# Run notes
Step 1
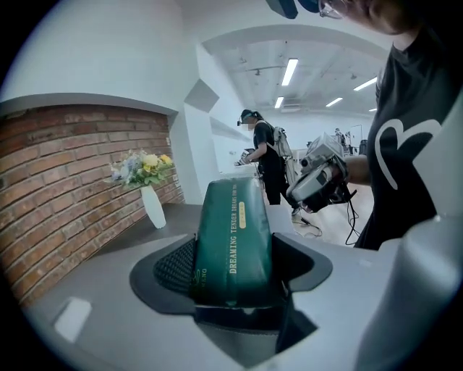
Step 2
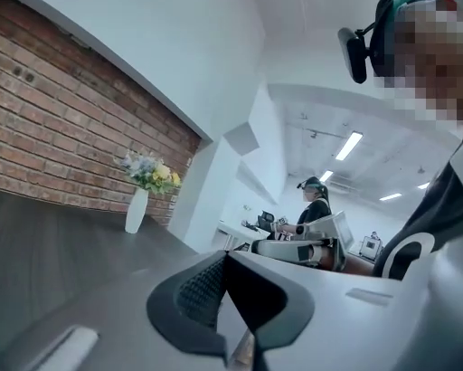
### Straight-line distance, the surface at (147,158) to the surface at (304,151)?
12.1 ft.

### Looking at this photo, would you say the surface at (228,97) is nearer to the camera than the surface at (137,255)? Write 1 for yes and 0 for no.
0

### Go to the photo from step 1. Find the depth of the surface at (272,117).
12.4 ft.

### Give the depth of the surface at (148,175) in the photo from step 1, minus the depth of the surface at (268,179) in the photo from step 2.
-7.0 ft.

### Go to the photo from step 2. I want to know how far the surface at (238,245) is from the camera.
7.5 ft.

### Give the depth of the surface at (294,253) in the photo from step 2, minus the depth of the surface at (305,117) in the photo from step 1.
-10.7 ft.

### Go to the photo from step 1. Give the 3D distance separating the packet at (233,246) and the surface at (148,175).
1.5 ft.

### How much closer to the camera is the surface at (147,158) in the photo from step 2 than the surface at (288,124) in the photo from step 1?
10.6 ft.

